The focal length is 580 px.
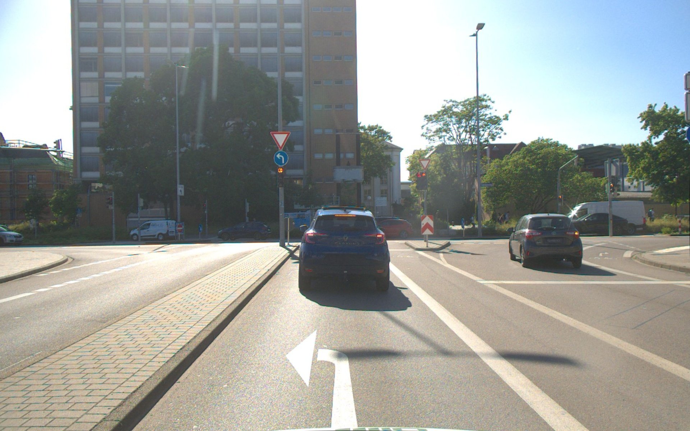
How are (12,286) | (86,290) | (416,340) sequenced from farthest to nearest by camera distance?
(12,286)
(86,290)
(416,340)

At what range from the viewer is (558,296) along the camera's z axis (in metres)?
10.9

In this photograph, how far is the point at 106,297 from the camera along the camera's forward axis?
34.8 ft

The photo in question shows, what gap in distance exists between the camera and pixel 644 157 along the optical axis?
5894cm

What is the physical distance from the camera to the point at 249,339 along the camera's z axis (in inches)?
277

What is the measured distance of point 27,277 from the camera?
1552cm

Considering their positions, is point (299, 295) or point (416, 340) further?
point (299, 295)

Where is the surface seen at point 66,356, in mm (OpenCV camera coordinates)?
(-2756, 1336, 5622)

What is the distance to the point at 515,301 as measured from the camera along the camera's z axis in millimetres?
10236

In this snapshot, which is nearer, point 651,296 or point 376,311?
point 376,311

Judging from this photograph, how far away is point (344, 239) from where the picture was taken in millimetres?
10814

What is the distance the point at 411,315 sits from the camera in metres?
8.69

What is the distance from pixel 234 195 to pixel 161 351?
55.9 meters

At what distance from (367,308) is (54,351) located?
4526 mm

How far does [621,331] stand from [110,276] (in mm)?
12090

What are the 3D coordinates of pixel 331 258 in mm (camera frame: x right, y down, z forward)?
(-345, 808, 10659)

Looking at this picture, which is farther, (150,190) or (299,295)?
(150,190)

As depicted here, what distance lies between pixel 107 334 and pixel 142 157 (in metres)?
56.0

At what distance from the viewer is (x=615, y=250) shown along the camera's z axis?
885 inches

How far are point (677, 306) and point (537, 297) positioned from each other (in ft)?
7.45

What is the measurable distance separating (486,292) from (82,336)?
7251 millimetres

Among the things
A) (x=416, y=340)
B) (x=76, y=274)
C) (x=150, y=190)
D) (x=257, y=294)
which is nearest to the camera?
(x=416, y=340)

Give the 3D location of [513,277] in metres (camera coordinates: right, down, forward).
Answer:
(3.98, 1.52, 14.19)
